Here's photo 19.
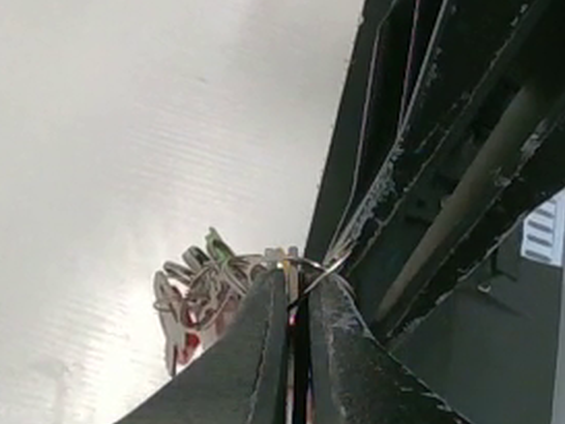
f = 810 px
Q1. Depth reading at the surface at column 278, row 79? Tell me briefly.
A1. 20.5 in from the camera.

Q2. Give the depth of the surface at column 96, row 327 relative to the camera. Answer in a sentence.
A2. The depth is 17.2 in.

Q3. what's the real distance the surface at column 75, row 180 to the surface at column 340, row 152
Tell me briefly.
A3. roughly 6.4 in

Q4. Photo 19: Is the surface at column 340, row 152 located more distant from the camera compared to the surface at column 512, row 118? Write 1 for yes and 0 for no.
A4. 1

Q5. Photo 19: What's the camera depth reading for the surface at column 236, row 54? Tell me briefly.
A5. Maybe 20.4 in.

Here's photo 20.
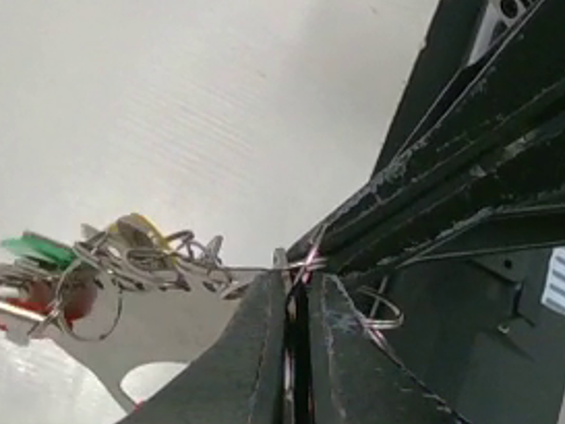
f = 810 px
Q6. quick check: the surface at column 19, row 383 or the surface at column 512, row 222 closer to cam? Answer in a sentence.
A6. It's the surface at column 512, row 222.

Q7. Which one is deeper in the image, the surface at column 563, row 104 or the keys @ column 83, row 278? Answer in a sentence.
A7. That's the keys @ column 83, row 278.

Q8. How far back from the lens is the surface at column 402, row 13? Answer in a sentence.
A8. I'd estimate 22.0 in.

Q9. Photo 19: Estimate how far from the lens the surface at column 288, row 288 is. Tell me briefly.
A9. 5.3 in or so.

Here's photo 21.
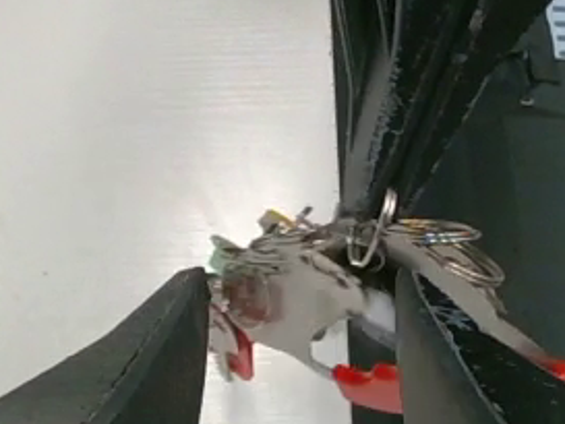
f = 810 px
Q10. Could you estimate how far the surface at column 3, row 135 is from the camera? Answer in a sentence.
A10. It's about 17.9 in away.

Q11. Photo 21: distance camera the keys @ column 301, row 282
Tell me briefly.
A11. Approximately 8.1 in.

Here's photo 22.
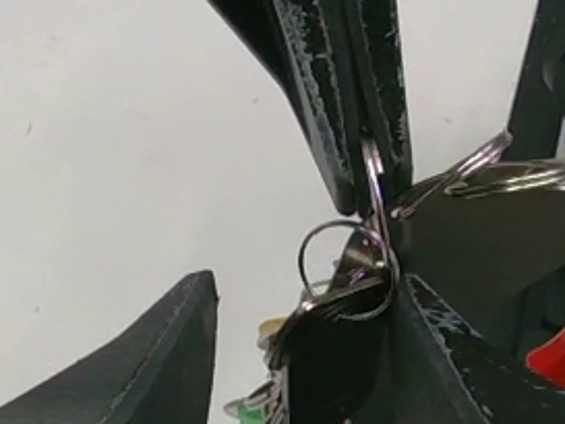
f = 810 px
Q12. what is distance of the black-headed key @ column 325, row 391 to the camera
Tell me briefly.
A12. Roughly 6.3 in from the viewpoint.

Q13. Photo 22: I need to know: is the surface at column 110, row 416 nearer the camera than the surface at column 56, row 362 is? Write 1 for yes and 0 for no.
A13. 1

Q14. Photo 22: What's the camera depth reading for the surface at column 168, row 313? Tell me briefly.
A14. Roughly 4.7 in.

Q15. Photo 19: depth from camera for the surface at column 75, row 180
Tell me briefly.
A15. Looks like 18.3 in.

